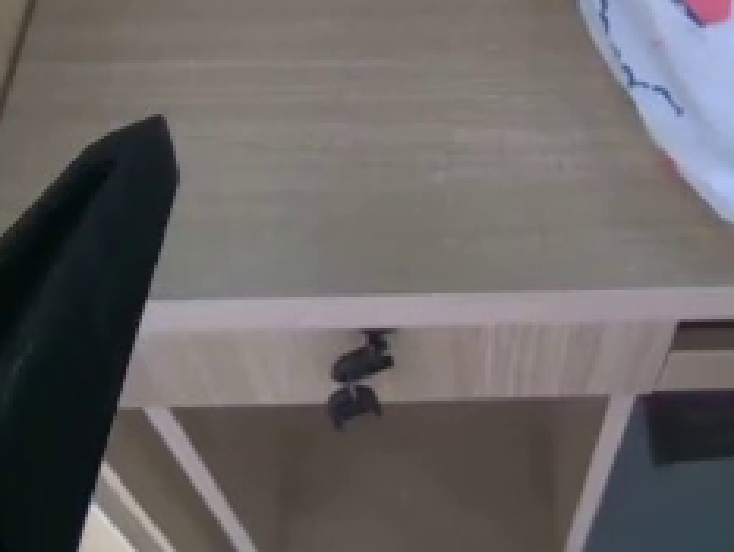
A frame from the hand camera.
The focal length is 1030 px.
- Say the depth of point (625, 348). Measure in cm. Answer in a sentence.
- Point (625, 348) sits about 50.9 cm away.
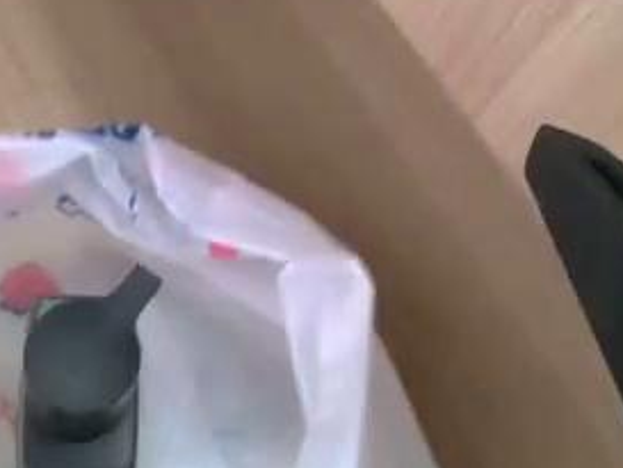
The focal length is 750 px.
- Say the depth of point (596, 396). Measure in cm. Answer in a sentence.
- Point (596, 396) sits about 39.9 cm away.
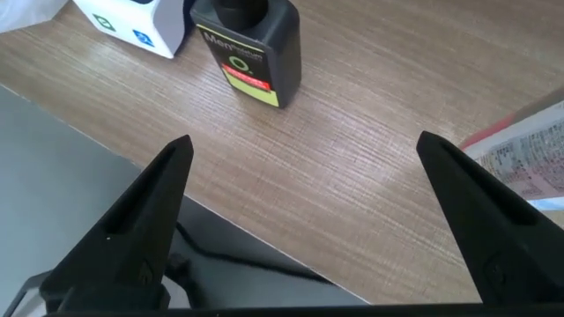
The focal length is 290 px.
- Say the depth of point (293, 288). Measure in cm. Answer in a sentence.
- Point (293, 288) sits about 87.0 cm away.
